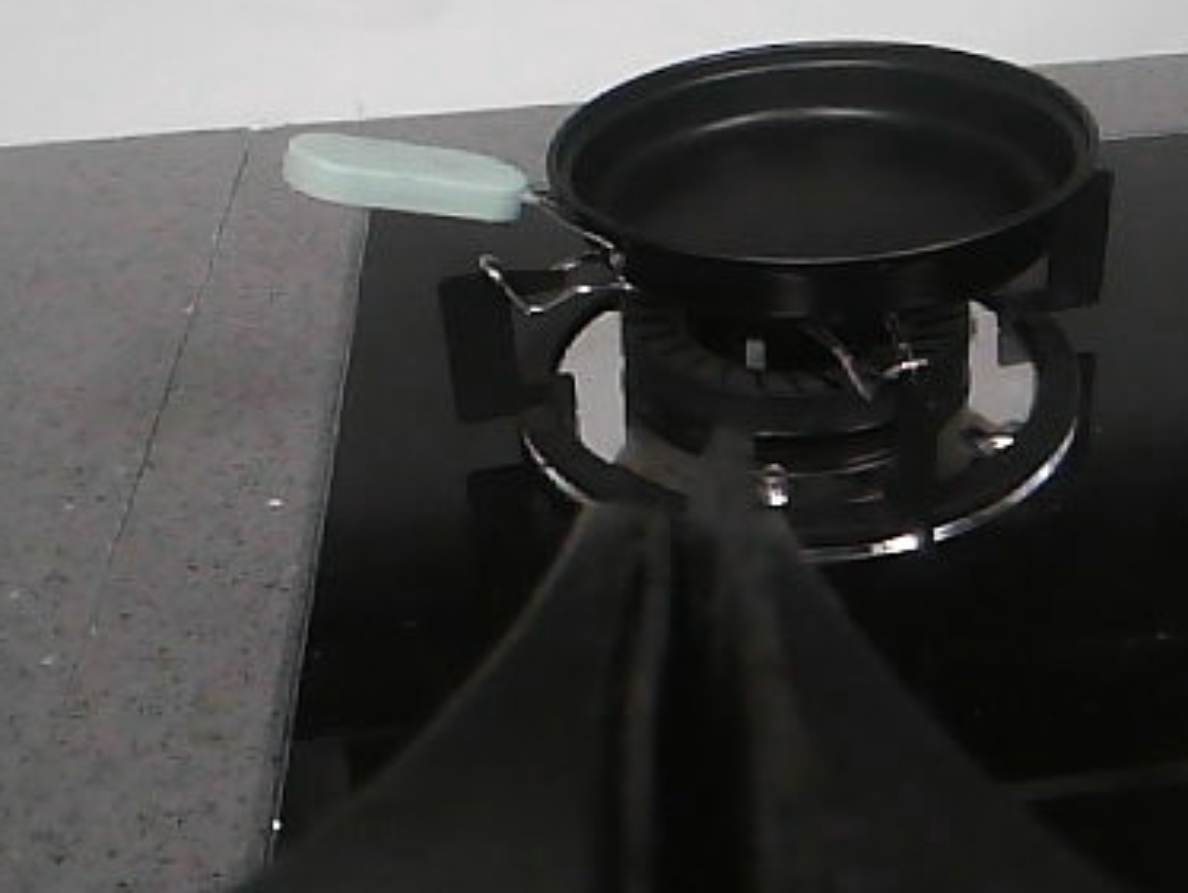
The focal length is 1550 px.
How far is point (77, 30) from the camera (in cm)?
69.9
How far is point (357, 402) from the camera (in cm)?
51.8
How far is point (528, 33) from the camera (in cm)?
72.8
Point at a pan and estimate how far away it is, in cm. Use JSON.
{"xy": [805, 176], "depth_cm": 51.9}
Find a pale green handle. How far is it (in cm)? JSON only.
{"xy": [354, 173], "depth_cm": 40.0}
